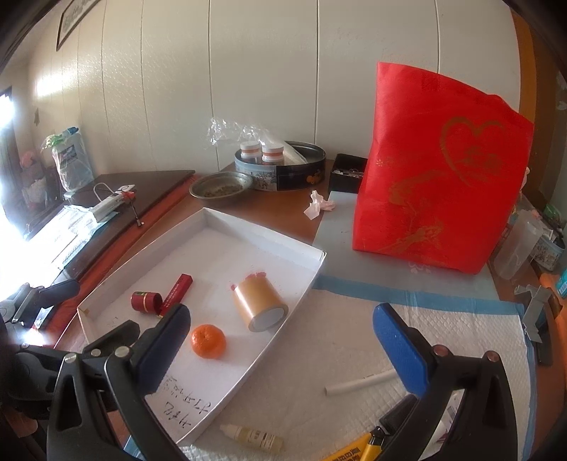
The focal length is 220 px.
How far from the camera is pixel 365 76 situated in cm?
49.4

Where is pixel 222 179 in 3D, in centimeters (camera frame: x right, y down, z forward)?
(-15.3, -15.5, 53.9)

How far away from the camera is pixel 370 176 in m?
0.277

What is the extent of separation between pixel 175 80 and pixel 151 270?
31.12 inches

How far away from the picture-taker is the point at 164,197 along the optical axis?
70.6 centimetres

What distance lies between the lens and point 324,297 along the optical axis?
29.0 cm

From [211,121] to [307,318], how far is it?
2.311 ft

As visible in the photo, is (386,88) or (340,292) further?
(340,292)

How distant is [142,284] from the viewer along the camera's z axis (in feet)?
0.979

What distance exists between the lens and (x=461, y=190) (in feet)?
0.712

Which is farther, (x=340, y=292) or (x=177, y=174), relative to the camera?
(x=177, y=174)

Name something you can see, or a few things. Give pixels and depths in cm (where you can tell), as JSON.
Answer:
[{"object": "round tin", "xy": [284, 170], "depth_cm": 49.5}, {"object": "black box", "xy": [346, 172]}, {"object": "small dropper bottle", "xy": [253, 437]}, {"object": "crumpled tissue", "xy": [317, 205], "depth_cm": 44.3}, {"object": "white stick", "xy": [361, 383], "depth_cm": 18.7}, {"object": "metal bowl", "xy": [222, 185], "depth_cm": 54.0}]

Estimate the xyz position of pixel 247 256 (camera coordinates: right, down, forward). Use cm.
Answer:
(-5.6, 2.8, 35.2)

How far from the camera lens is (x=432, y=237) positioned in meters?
0.273

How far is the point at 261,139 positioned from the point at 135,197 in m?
0.534

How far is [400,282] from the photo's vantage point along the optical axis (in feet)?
0.995

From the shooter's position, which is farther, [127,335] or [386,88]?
[386,88]

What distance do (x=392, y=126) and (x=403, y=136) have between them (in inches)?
0.73
